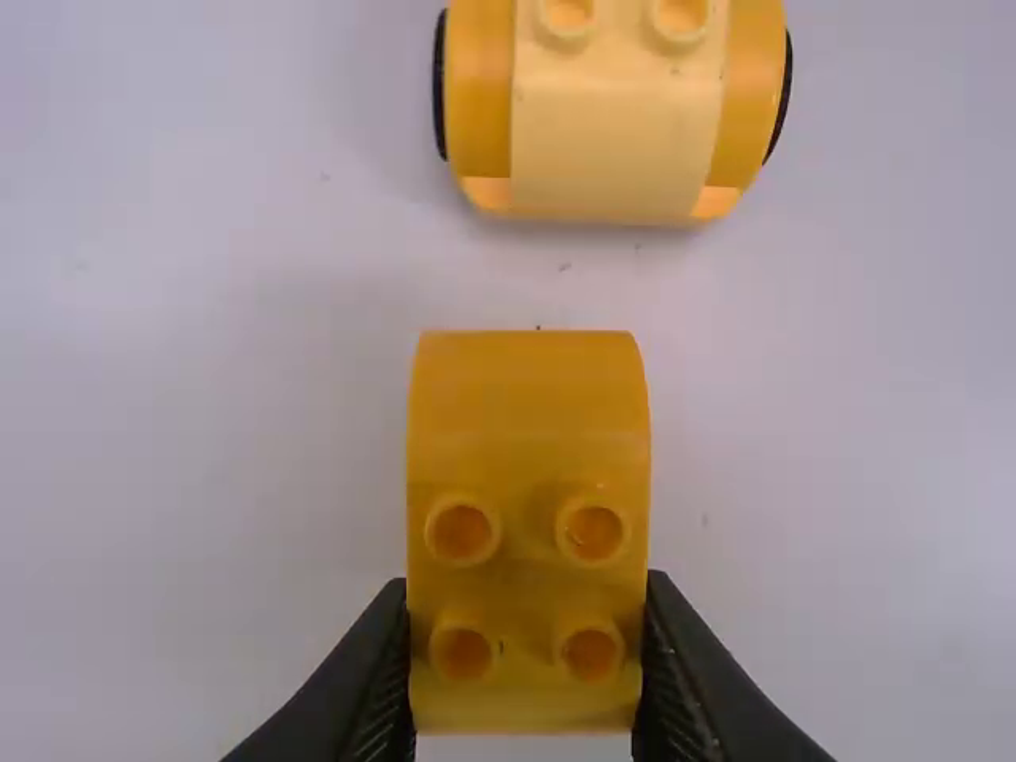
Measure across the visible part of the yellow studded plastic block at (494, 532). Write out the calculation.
True size ≈ 3.2 cm
Endpoints: (408, 532), (646, 532)
Apparent size = 646 − 408 = 238 px
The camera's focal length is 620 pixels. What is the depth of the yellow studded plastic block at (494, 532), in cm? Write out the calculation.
Distance from the camera = focal length × true size / apparent size = 620 × 3.2 / 238 = 8.3 cm
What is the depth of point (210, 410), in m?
0.136
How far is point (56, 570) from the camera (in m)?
0.139
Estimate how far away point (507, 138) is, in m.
0.104
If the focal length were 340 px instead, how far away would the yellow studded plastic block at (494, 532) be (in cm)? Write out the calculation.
Distance from the camera = focal length × true size / apparent size = 340 × 3.2 / 238 = 4.6 cm
